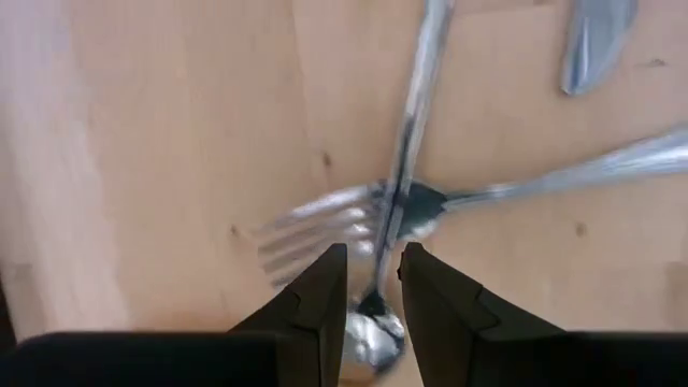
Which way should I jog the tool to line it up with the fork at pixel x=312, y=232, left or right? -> left
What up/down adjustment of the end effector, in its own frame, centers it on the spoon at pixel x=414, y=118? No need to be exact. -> 4 centimeters up
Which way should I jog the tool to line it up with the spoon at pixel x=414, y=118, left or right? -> right
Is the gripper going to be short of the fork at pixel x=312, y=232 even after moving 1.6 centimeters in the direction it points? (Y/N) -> Y
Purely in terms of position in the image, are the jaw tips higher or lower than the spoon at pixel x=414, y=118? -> lower
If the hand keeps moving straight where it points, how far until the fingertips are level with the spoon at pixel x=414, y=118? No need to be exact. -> about 4 centimeters
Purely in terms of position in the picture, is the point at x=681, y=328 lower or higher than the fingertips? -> lower
